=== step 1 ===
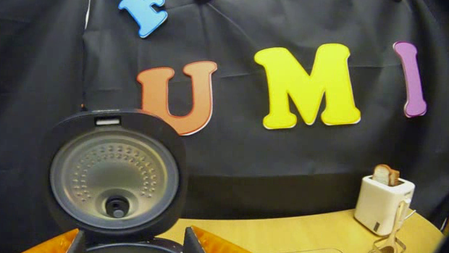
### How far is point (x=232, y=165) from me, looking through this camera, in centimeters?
76.0

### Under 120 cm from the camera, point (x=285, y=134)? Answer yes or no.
yes

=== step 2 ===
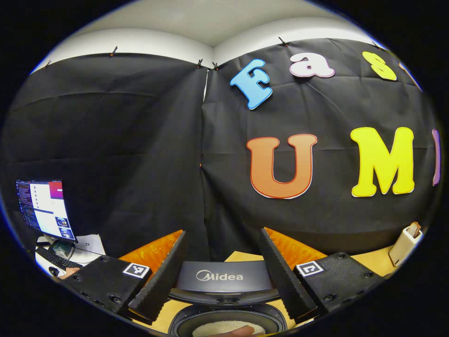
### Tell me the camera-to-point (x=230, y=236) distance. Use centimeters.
70.1

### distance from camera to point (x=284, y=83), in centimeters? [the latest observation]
55.1

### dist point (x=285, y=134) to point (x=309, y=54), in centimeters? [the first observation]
30.1

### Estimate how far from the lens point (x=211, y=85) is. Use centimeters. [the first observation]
78.3

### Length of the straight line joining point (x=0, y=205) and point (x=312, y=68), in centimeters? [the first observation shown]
123.4

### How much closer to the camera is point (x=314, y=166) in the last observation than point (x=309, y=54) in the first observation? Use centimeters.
19.9

